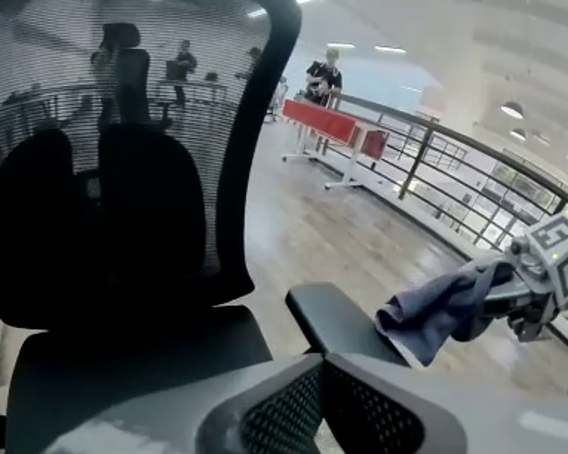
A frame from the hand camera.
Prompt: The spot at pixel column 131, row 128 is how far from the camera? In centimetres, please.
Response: approximately 25.0 cm

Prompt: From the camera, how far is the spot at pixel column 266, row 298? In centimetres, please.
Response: approximately 104.6 cm

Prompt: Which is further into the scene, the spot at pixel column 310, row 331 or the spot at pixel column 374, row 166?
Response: the spot at pixel column 374, row 166

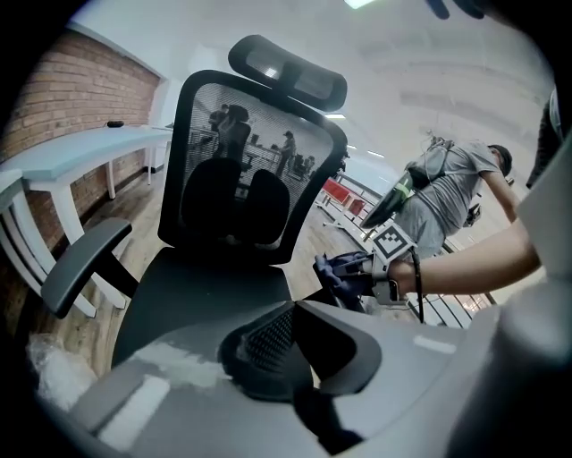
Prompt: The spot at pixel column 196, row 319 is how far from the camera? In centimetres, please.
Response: approximately 26.7 cm

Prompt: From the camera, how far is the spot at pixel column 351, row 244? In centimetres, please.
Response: approximately 226.4 cm

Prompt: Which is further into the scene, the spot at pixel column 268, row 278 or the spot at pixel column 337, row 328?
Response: the spot at pixel column 268, row 278

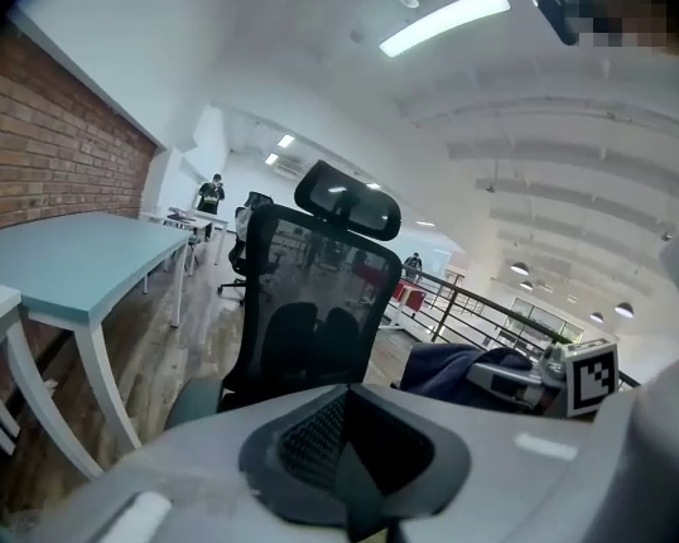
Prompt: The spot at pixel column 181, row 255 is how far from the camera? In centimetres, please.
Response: approximately 112.7 cm

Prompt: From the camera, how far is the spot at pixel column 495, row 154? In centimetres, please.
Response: approximately 243.9 cm

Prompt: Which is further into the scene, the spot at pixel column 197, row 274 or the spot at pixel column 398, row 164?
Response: the spot at pixel column 398, row 164

